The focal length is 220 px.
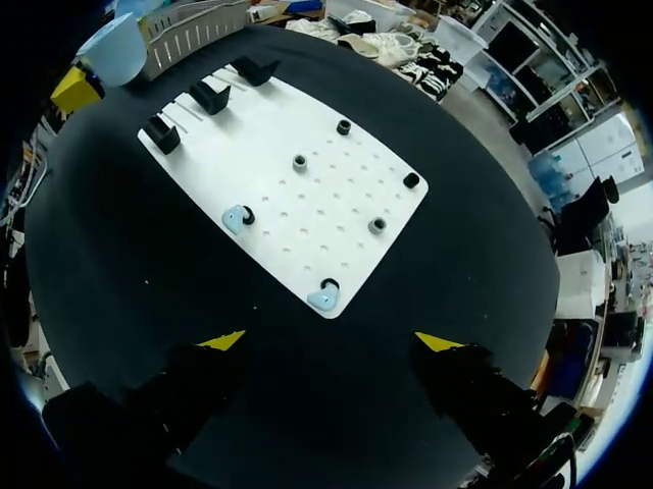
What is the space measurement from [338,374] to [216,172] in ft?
0.65

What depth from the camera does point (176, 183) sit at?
0.502ft

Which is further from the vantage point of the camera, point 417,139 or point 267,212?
point 417,139

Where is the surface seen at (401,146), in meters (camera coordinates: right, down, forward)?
(0.076, -0.119, 0.202)

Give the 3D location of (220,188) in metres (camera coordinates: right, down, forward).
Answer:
(-0.090, -0.055, 0.154)

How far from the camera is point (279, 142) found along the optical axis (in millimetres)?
169

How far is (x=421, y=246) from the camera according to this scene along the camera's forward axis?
0.19 meters

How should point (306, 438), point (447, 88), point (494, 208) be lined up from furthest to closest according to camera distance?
1. point (447, 88)
2. point (494, 208)
3. point (306, 438)

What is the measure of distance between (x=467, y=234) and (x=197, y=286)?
26.6cm

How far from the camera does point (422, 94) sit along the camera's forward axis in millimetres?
234

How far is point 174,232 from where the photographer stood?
14.8cm

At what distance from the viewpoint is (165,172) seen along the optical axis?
0.498ft

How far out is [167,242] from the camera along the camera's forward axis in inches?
5.73

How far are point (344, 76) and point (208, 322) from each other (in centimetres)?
31.6

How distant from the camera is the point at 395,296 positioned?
0.571ft

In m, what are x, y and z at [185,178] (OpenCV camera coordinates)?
(-0.129, -0.068, 0.150)

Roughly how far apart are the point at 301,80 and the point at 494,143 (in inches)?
86.82

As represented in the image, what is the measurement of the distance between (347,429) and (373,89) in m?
0.38

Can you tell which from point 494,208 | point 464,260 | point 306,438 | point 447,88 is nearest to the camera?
point 306,438

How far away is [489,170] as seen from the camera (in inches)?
9.15

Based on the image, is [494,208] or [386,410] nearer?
[386,410]

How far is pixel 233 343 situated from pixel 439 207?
0.21 metres

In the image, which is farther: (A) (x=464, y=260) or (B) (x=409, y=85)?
(B) (x=409, y=85)
